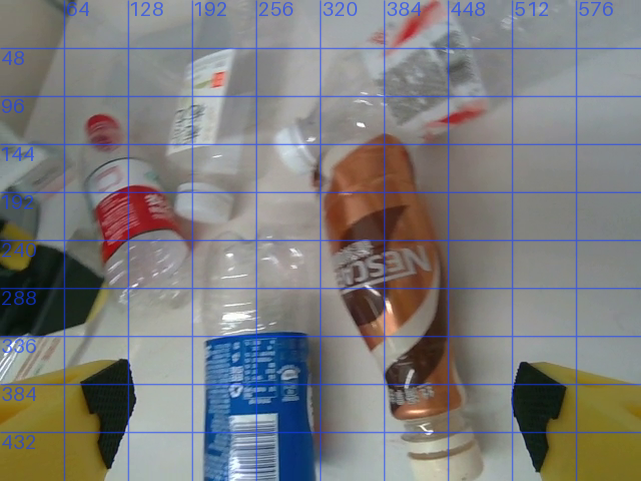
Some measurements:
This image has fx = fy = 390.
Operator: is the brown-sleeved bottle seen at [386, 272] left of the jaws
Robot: No
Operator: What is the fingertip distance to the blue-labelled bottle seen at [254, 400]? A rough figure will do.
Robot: About 12 cm straight-line.
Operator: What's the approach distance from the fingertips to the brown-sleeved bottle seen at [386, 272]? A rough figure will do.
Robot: 8 cm along the approach axis.
